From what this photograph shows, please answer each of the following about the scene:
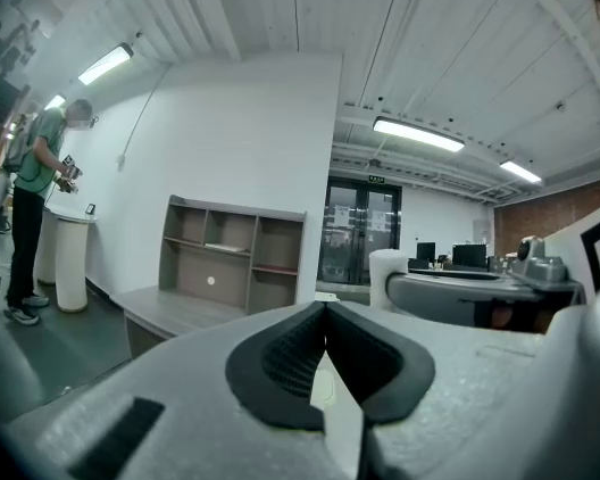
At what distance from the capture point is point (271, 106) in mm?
1063

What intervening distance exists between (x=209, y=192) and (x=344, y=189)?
3406 mm

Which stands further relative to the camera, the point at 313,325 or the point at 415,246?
the point at 415,246

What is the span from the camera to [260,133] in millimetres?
1062

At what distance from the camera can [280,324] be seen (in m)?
0.08

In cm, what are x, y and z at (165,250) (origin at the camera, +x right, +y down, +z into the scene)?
(-86.5, 8.8, 98.9)

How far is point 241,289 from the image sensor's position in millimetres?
1049

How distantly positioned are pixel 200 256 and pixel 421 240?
14.570 ft

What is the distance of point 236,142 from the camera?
1074 millimetres

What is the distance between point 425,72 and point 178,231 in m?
2.66

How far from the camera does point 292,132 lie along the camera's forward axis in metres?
1.05

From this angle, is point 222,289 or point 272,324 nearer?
point 272,324

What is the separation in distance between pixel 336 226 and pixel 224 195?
3.14 meters

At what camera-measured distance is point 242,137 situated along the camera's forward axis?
1.07m

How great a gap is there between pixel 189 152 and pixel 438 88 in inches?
102.07

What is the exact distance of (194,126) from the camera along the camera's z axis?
110.8 cm

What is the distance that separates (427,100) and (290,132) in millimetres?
1896

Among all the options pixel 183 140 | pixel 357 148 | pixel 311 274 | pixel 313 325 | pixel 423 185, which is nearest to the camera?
pixel 313 325

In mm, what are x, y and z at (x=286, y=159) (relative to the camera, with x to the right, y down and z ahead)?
(-95, -518, 1046)

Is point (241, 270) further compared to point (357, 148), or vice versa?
point (357, 148)

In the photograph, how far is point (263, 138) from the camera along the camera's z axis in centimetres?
106.0

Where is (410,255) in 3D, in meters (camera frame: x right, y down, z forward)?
(2.660, 0.432, 3.660)

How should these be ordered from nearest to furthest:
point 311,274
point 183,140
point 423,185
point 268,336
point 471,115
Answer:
point 268,336 < point 311,274 < point 183,140 < point 471,115 < point 423,185
